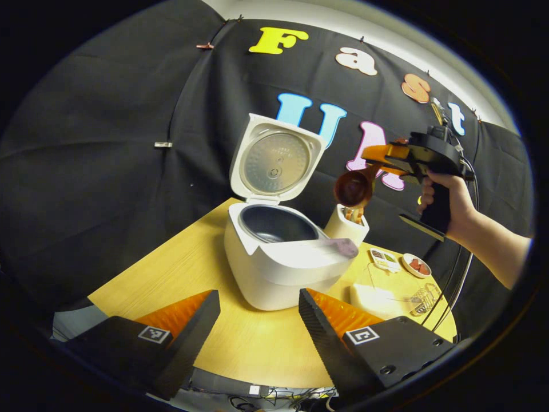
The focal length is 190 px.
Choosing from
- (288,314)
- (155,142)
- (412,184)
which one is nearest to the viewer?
(288,314)

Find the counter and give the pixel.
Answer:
(165,280)

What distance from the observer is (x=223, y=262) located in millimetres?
450

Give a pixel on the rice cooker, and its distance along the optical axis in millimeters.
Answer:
(279, 252), 273 millimeters

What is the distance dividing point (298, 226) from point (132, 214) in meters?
0.758

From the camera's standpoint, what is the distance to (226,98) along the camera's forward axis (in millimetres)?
715

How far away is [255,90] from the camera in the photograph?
2.383ft

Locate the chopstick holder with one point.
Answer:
[346, 224]

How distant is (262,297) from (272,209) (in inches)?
11.35

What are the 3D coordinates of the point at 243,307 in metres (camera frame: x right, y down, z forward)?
(-0.062, 0.246, 0.331)

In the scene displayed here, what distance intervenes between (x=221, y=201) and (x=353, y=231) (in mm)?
656

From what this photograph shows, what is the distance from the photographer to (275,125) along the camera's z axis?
397 millimetres

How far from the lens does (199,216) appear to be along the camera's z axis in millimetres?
963

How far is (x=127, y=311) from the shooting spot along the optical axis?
202mm

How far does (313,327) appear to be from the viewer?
0.320 ft

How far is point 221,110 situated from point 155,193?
577 millimetres

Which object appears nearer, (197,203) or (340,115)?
(340,115)

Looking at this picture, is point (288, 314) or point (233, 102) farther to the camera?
point (233, 102)

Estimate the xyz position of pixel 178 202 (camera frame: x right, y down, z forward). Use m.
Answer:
(-0.511, -0.022, 0.878)

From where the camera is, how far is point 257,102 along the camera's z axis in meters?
0.753
